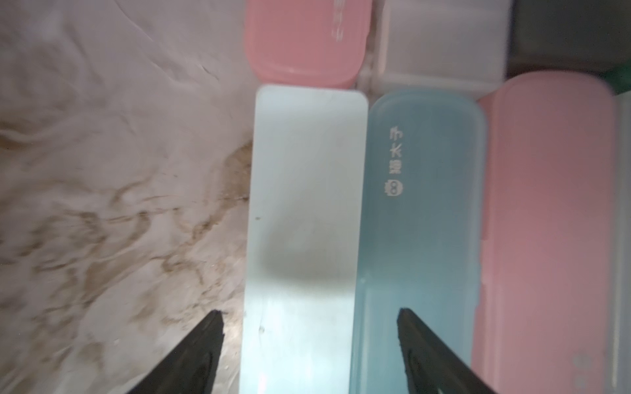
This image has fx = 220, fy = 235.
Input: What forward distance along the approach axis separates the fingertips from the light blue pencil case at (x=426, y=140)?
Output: 70 millimeters
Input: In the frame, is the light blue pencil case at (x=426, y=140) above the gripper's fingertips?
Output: yes
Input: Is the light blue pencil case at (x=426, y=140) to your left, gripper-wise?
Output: no
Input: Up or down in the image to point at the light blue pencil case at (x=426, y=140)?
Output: up
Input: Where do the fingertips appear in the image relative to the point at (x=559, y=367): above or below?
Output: above
